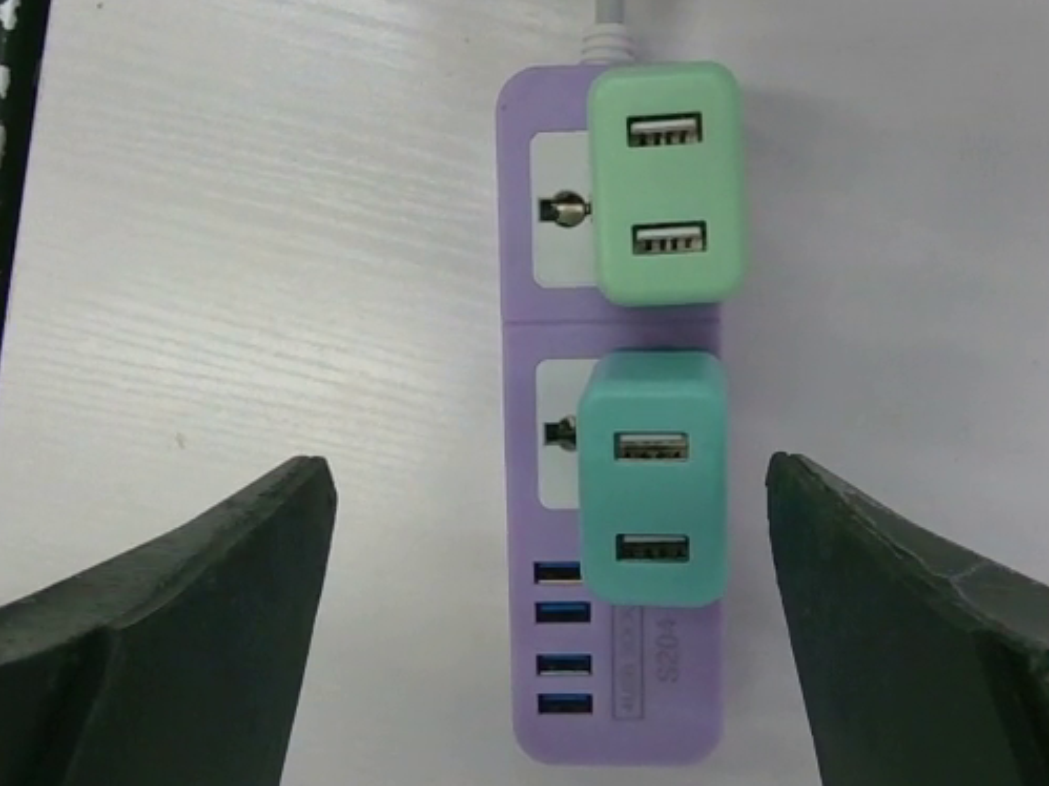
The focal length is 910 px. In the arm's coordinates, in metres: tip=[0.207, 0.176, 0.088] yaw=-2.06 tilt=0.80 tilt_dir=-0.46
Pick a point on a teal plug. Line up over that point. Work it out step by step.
Teal plug: at (654, 396)
Going straight down, the gripper lands at: (553, 424)
Offset right in the picture ~ 0.018 m
Offset up in the picture ~ 0.012 m
Picture right, in the arm's axes = (cos(yaw), sin(yaw)) = (cos(-2.06), sin(-2.06)) = (-0.470, -0.883)
Picture up, in the arm's axes = (-sin(yaw), cos(yaw)) = (0.883, -0.470)
Move = offset right * picture right + offset up * picture up = 0.018 * (-0.470, -0.883) + 0.012 * (0.883, -0.470) = (0.002, -0.022) m
Goal = tip + move = (0.207, 0.176) + (0.002, -0.022) = (0.209, 0.154) m
Length of the move = sqrt(0.002**2 + (-0.022)**2) = 0.022 m
Already lined up (within 0.02 m)? 0.022 >= 0.02, so no
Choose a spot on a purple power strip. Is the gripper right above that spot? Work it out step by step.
Purple power strip: at (648, 686)
Going straight down, the gripper lands at: (553, 424)
Offset right in the picture ~ 0.022 m
Offset up in the picture ~ -0.060 m
Picture right, in the arm's axes = (cos(yaw), sin(yaw)) = (cos(-2.06), sin(-2.06)) = (-0.470, -0.883)
Picture up, in the arm's axes = (-sin(yaw), cos(yaw)) = (0.883, -0.470)
Move = offset right * picture right + offset up * picture up = 0.022 * (-0.470, -0.883) + (-0.060) * (0.883, -0.470) = (-0.063, 0.009) m
Goal = tip + move = (0.207, 0.176) + (-0.063, 0.009) = (0.144, 0.185) m
Length of the move = sqrt((-0.063)**2 + 0.009**2) = 0.064 m
Lined up (within 0.02 m)? 0.064 >= 0.02, so no
